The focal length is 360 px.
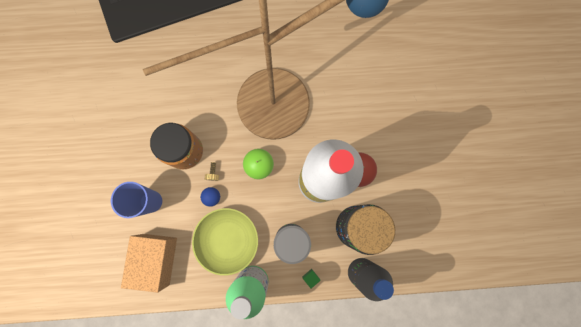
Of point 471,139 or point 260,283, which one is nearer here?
point 260,283

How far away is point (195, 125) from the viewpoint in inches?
30.60

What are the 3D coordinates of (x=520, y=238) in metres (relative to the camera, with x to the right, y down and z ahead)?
(0.482, 0.157, 0.756)

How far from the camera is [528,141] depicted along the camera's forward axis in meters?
0.784

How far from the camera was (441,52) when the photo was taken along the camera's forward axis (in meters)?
0.809

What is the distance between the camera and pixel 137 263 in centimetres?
66.9

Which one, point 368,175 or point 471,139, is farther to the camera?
point 471,139

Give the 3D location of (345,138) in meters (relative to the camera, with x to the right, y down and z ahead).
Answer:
(0.118, -0.054, 0.779)

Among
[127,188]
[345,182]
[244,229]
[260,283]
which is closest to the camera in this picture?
[345,182]

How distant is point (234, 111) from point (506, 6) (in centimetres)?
66.5

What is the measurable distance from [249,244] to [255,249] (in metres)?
0.029

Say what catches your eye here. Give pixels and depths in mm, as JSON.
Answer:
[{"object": "cube", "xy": [311, 278], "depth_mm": 713}, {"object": "bottle", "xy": [371, 279], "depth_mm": 603}, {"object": "cup", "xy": [134, 200], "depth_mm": 723}, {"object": "jar", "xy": [366, 229], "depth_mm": 618}]

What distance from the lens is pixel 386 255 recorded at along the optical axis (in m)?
0.747

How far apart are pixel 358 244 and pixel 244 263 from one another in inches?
9.46

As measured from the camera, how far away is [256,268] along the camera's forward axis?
70.6 cm

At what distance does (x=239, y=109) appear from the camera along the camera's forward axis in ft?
2.523

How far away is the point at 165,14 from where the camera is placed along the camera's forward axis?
798 millimetres

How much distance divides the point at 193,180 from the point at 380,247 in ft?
1.319
